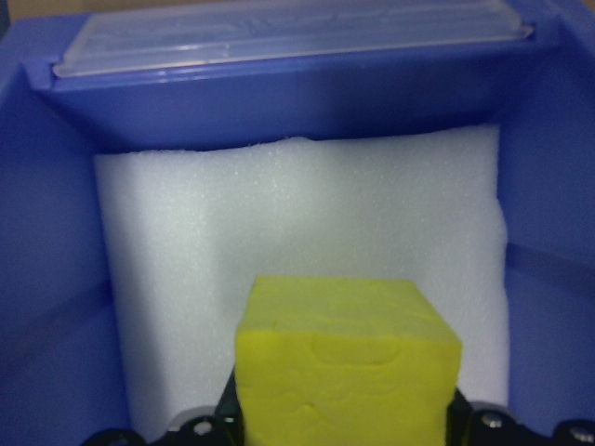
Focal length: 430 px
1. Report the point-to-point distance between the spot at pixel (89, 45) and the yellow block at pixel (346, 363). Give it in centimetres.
13.5 cm.
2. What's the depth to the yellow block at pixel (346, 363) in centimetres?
13.1 cm.
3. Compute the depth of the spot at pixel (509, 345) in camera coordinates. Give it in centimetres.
19.1 cm.
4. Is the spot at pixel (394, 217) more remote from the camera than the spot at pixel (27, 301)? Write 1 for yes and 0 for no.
1
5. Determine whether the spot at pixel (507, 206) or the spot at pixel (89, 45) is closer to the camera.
The spot at pixel (89, 45).
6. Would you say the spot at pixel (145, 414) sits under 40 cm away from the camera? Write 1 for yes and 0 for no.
1
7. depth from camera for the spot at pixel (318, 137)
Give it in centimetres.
18.2 cm.
